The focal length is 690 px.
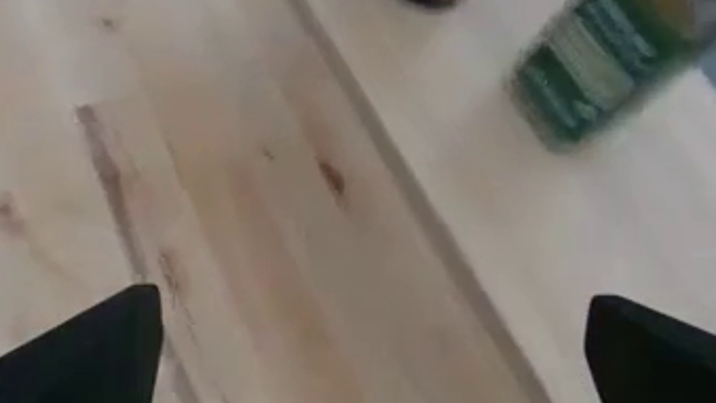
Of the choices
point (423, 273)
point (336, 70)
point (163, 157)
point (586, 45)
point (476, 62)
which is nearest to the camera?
point (586, 45)

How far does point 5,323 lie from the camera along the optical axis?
0.324m

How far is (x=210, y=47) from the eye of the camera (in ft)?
1.475

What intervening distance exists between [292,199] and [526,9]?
171mm

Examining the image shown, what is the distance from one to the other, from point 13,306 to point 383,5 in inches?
9.08

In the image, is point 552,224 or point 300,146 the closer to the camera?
point 552,224

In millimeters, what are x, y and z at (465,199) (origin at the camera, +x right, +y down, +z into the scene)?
(41, -1, 269)

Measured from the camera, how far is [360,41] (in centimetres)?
28.9

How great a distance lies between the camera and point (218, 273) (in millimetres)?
377

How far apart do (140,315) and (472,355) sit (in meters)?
0.340

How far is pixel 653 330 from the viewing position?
0.093 m

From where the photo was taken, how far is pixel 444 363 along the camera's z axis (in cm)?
40.1

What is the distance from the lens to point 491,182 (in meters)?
0.277

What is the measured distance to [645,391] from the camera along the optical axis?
94 millimetres

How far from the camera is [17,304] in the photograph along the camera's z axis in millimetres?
330

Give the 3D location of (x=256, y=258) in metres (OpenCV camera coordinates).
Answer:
(-0.058, 0.033, 0.389)

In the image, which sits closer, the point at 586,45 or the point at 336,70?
the point at 586,45

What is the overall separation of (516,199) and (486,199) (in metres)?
0.014

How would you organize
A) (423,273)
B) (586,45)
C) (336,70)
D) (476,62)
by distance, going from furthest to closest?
(423,273)
(476,62)
(336,70)
(586,45)

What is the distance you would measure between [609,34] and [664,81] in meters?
0.029

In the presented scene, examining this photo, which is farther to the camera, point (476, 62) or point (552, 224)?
point (476, 62)

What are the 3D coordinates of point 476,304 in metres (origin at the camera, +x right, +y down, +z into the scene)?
(0.043, 0.038, 0.257)

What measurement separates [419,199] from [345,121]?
203 millimetres
